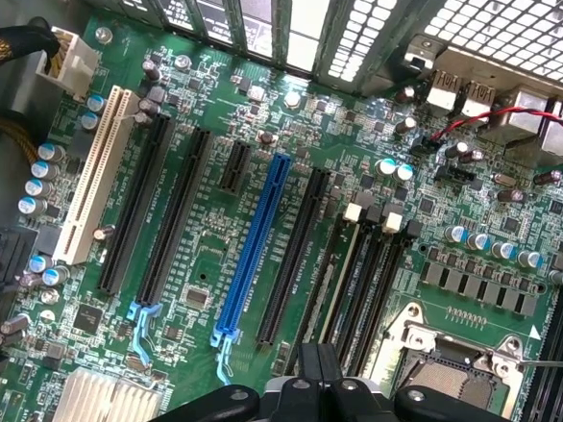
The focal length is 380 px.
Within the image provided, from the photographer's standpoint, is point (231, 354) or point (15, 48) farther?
point (231, 354)

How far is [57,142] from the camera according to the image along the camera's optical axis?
0.19 meters

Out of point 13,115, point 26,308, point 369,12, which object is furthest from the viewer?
point 26,308

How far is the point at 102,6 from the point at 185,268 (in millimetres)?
138

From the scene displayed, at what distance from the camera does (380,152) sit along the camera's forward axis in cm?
19.5

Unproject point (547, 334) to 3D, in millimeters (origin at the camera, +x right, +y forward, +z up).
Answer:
(140, 194, -65)

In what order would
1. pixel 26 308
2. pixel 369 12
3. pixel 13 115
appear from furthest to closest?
1. pixel 26 308
2. pixel 13 115
3. pixel 369 12

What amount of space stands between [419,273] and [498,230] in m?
0.05

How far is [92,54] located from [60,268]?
10.6cm

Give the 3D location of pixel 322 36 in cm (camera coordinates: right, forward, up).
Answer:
(1.6, 14.9, 6.9)

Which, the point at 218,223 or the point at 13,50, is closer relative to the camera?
the point at 13,50

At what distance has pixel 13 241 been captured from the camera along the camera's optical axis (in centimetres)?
17.5

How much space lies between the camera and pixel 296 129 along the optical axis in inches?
7.66

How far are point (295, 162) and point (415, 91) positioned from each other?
0.236ft

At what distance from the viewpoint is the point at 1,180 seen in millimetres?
180

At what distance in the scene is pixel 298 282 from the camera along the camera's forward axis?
0.19 m

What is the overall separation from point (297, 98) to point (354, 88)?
0.096ft

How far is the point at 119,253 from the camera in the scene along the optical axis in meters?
0.18

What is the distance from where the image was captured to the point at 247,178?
194mm

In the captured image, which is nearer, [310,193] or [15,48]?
[15,48]

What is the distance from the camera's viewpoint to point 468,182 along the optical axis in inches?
7.49

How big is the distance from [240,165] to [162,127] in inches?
1.65

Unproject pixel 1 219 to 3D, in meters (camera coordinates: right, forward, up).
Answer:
(-0.136, 0.184, -0.004)
